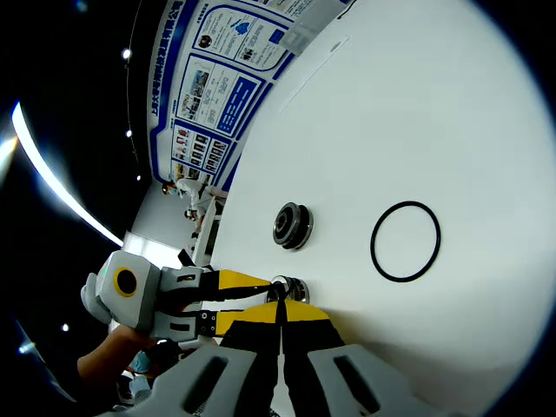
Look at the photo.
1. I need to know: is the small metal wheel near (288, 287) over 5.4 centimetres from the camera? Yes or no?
yes
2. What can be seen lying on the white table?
A black ring and round metal parts
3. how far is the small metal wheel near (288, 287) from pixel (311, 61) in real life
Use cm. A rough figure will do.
~60 centimetres
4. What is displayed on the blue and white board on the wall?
Printed text, pictures and blue borders
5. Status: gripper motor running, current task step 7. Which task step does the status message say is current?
The current task step is 7.
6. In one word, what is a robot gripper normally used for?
Grasping
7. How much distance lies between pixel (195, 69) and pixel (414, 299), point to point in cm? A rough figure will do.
~262 centimetres
